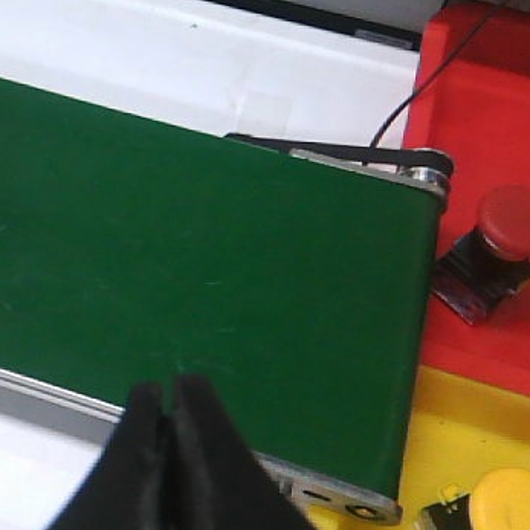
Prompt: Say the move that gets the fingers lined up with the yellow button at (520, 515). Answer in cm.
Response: That's 12.8 centimeters to the right and 12.5 centimeters down.

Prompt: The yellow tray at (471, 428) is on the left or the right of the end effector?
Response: Easy: right.

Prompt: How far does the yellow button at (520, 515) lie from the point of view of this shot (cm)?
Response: 28.1 centimeters from the camera.

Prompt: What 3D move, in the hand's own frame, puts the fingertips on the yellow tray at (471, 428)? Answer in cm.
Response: The fingertips will meet the yellow tray at (471, 428) after a gripper-frame move of 14.6 centimeters to the right, 14.8 centimeters down and 21.8 centimeters forward.

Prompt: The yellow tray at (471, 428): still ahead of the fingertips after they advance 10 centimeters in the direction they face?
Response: yes

